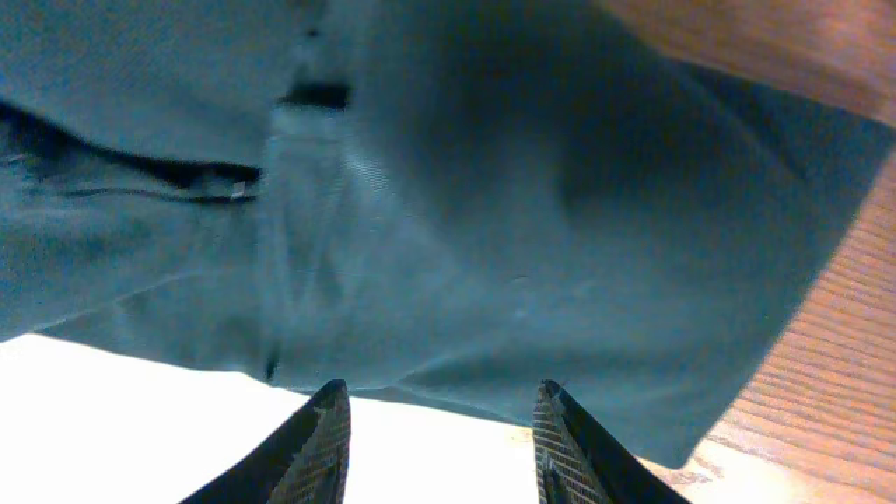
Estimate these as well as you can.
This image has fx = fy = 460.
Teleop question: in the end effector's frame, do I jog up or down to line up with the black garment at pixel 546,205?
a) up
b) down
a
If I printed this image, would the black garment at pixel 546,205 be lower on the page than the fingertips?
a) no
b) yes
a
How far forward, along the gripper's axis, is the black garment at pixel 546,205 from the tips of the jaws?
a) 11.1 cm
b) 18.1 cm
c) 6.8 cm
c
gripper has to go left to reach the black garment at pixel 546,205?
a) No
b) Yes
a
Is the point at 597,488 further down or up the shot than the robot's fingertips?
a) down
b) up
a
